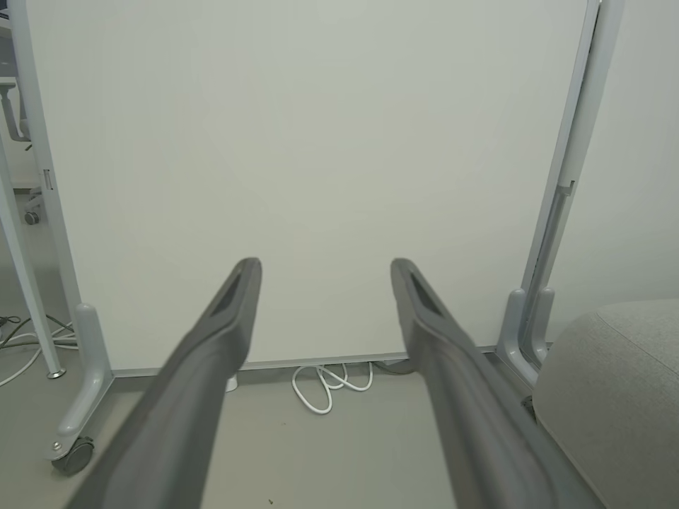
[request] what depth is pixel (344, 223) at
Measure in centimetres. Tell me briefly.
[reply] Seen from the camera, pixel (344, 223) lies at a depth of 70.5cm.
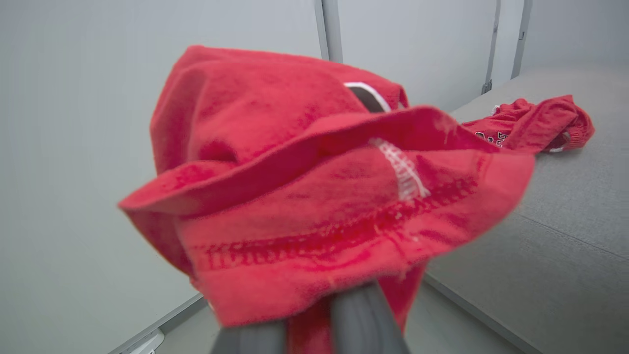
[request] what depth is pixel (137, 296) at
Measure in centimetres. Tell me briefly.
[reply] Seen from the camera, pixel (137, 296) lies at a depth of 55.4cm.
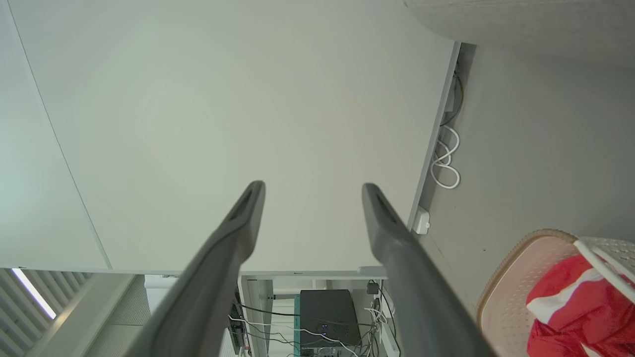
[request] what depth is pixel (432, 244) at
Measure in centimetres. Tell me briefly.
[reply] Seen from the camera, pixel (432, 244) lies at a depth of 89.1cm.
